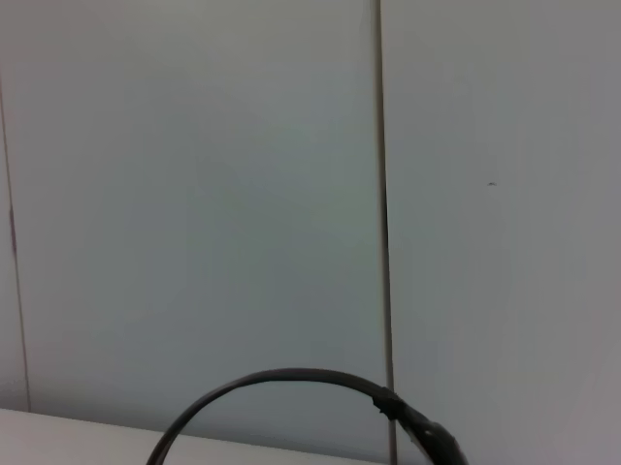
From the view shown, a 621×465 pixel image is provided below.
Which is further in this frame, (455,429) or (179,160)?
(179,160)

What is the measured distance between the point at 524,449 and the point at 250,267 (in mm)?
248

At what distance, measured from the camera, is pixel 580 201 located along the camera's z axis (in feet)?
1.25

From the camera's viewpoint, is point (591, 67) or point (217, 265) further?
point (217, 265)

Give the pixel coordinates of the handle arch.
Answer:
(280, 376)

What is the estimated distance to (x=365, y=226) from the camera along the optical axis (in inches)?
17.43

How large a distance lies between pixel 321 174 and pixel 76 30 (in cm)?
27.7

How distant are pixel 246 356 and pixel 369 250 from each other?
5.90 inches

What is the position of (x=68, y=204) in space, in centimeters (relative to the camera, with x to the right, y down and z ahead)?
(-24.0, -2.8, 57.2)

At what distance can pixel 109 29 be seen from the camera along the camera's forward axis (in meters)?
0.52

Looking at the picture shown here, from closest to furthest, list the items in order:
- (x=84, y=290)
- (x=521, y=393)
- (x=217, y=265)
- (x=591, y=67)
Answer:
(x=591, y=67) < (x=521, y=393) < (x=217, y=265) < (x=84, y=290)

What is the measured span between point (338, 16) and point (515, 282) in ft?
0.75

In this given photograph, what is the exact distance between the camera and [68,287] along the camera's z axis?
0.59 m

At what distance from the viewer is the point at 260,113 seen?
1.537ft

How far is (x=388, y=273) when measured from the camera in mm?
440

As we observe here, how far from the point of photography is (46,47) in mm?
557

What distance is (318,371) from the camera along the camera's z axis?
1.567 ft

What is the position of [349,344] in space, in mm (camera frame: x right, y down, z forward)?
(26, 87, 462)
